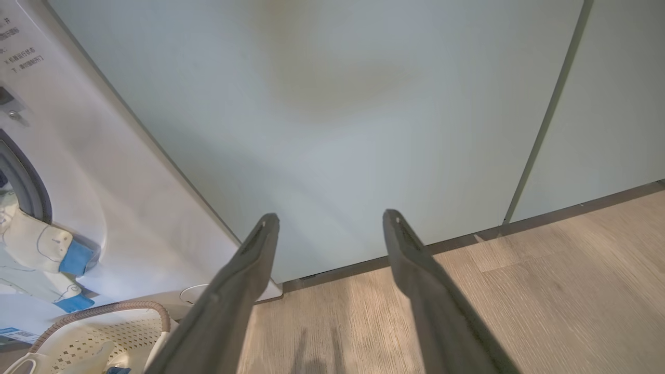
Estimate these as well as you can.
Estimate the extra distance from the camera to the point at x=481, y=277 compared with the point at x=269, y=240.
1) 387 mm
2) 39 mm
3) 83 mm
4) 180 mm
1)
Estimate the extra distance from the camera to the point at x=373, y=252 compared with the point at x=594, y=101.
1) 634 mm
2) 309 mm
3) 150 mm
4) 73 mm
3)
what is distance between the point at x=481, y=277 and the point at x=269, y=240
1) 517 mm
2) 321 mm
1)
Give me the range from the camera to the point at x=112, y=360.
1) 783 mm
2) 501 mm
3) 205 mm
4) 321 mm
2)
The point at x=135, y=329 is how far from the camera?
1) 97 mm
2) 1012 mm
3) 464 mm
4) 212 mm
3)
